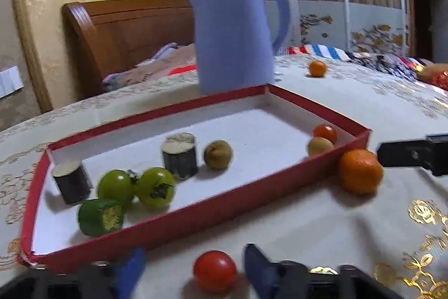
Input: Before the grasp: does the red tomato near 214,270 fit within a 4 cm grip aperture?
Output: yes
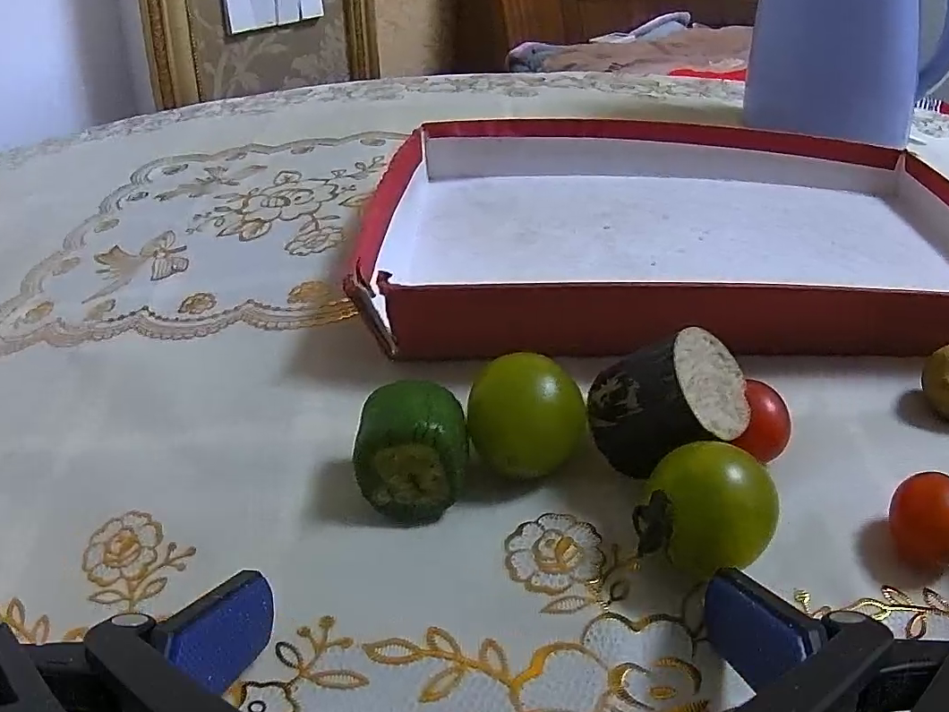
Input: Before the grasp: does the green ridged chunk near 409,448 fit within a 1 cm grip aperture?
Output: no
